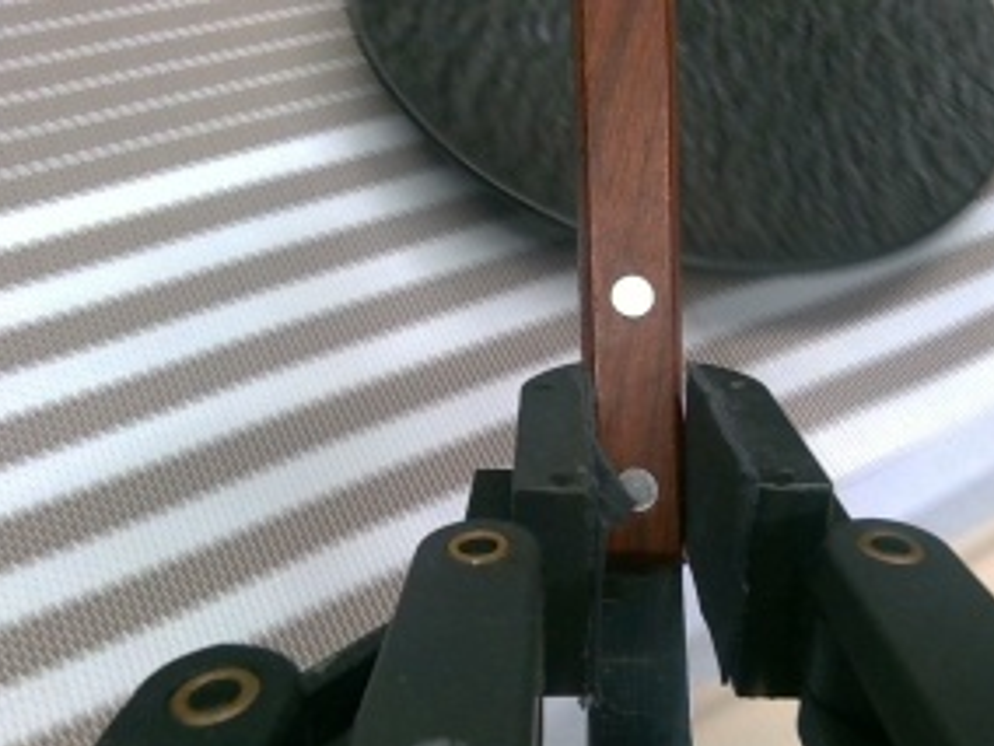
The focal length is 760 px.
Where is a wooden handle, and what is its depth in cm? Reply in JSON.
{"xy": [624, 194], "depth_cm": 9.6}
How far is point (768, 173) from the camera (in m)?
0.219
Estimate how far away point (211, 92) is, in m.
0.214
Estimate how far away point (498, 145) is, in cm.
19.8
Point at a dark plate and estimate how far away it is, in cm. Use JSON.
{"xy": [845, 96], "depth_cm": 23.8}
